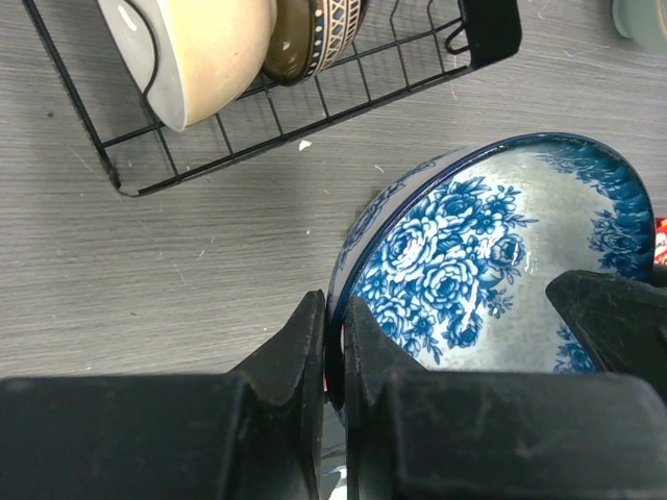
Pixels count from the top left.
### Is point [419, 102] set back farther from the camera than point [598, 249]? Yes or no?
Yes.

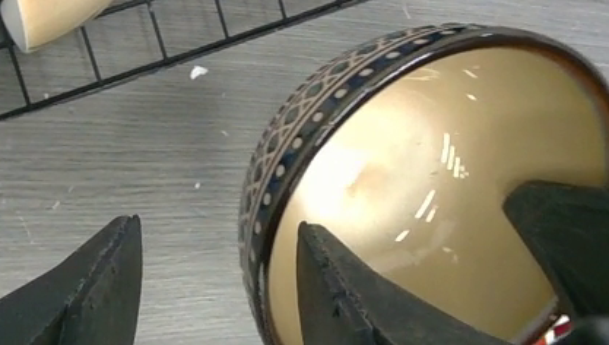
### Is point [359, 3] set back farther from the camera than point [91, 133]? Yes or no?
Yes.

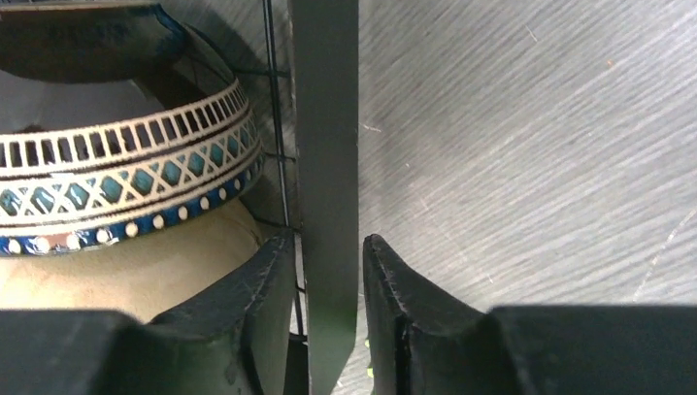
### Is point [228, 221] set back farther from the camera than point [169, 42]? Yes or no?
Yes.

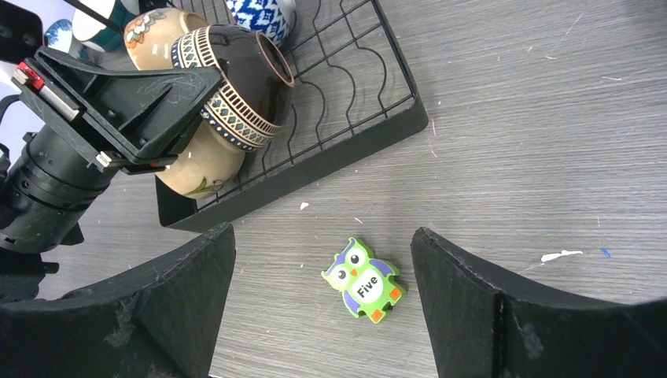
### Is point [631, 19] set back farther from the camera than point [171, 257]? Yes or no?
Yes.

